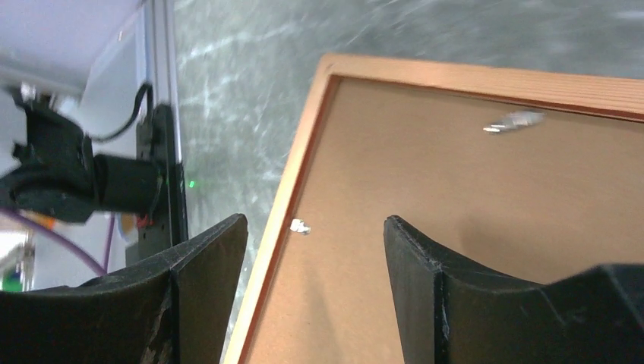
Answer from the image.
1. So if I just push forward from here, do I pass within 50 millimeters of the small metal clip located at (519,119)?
No
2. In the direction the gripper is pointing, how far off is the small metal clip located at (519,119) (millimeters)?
50
